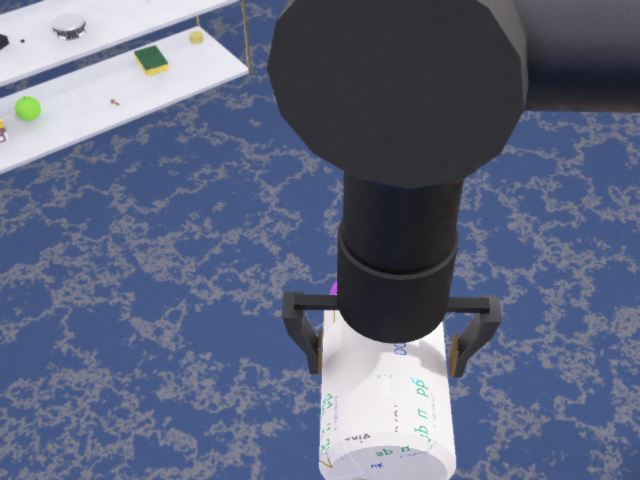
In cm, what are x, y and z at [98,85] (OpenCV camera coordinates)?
(-65.3, -45.6, 233.7)

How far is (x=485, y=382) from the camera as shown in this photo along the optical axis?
5.305 feet

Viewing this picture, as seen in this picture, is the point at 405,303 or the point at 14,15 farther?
the point at 14,15

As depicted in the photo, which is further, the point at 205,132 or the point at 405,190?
the point at 205,132

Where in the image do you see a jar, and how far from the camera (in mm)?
[384, 406], 493 mm

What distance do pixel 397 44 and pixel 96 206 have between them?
5.886ft

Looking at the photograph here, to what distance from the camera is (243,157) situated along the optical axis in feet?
6.953

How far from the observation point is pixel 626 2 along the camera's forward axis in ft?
0.951

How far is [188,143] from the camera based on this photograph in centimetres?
216.3

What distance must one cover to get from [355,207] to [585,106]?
13.1 centimetres

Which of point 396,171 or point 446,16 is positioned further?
point 396,171

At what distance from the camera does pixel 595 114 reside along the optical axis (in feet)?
7.312

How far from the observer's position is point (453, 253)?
443 millimetres

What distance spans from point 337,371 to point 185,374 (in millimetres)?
1164

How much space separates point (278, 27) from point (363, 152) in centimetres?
6.6

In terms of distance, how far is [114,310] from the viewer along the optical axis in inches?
69.32

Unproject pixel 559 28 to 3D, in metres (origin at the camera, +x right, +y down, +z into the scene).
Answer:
(0.090, -0.080, 0.299)

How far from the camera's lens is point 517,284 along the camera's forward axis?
5.898ft
